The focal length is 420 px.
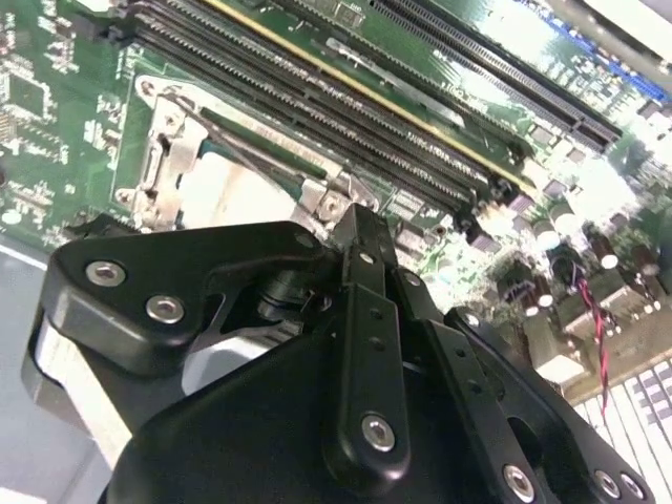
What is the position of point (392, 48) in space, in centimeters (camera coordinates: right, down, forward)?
(1.9, -6.6, 13.5)

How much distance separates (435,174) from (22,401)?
0.197m

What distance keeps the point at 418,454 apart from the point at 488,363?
0.144 feet

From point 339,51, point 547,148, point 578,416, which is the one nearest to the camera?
point 578,416

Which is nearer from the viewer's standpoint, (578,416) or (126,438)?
(126,438)

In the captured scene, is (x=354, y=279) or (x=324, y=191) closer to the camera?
(x=354, y=279)

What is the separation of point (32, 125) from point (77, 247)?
141mm

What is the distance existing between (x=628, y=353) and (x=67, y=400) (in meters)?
0.190

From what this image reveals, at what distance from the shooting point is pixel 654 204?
15.5 cm

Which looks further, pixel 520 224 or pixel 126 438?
pixel 520 224

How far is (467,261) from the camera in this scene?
0.185 metres

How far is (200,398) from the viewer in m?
0.063

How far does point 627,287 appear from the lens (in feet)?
0.530

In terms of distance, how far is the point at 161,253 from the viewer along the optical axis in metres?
0.082

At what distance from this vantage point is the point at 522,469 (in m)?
0.068

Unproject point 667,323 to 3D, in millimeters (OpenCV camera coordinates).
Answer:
(126, 28, 156)

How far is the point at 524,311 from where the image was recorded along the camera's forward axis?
0.604 feet

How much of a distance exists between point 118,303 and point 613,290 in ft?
0.583

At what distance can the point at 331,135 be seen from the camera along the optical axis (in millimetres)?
153

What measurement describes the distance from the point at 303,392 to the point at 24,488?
158 millimetres

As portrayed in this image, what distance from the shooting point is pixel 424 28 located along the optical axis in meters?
0.121

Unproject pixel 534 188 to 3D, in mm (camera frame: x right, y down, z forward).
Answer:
(65, -20, 135)

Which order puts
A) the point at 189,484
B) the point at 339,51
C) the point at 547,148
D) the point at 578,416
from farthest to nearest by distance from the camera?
the point at 547,148 → the point at 339,51 → the point at 578,416 → the point at 189,484
